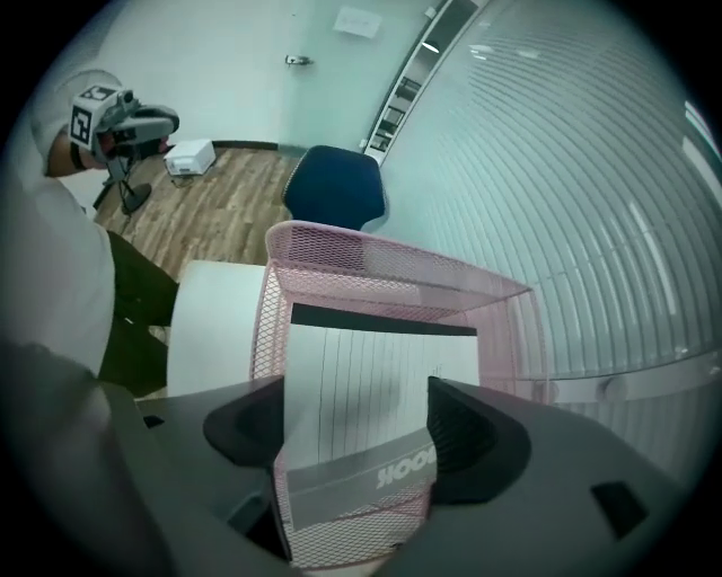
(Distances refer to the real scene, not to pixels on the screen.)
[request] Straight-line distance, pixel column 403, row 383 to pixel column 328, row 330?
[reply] 7.3 cm
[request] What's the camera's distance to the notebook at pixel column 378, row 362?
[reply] 12.2 cm
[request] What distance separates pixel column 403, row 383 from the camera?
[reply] 12.3 cm
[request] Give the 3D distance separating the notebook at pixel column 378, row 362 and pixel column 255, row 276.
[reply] 32.2 cm
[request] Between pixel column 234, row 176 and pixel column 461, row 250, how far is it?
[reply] 221.1 cm
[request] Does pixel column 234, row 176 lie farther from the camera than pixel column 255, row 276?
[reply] yes
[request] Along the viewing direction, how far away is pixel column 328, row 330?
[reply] 11.6 cm
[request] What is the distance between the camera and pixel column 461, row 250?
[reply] 36.6 cm
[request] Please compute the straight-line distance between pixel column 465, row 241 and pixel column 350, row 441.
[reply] 42.7 cm
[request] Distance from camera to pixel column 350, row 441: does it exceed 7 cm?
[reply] yes
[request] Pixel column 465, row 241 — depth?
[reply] 35.8 cm
